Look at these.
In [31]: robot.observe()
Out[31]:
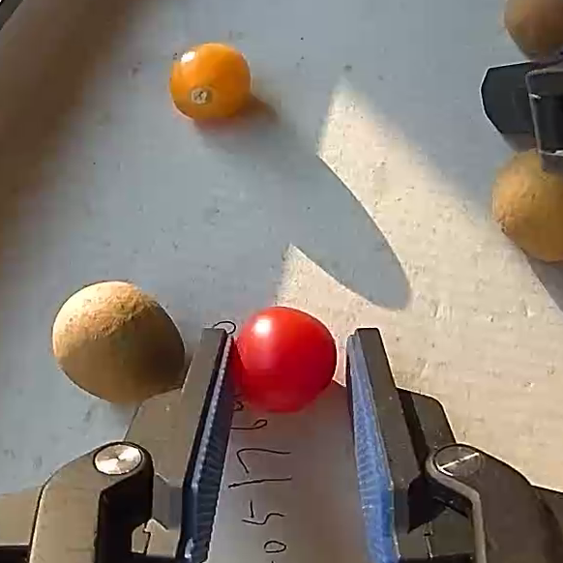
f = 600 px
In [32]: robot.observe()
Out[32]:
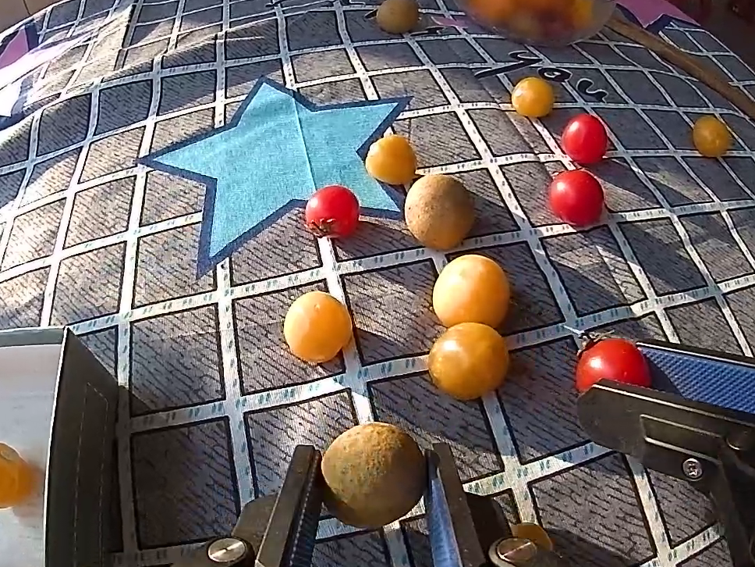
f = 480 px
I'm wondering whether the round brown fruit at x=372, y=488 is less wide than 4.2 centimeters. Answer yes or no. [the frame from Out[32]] yes
